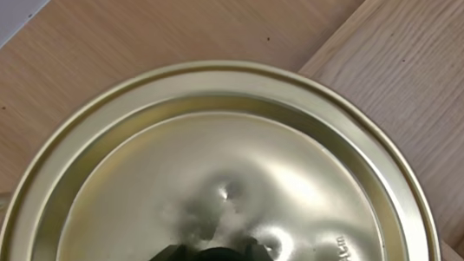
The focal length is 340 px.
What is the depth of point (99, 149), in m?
0.131
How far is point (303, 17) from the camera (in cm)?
22.5
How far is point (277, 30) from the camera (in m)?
0.223
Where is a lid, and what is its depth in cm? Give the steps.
Position in the image: (203, 155)
Edge pixels: (19, 186), (435, 232)
Apparent size = √((435 − 19)² + (232 − 186)²) = 419 px
Real size ≈ 16.1 cm
Distance = focal length × real size / apparent size = 340 × 16.1 / 419 = 13.1 cm
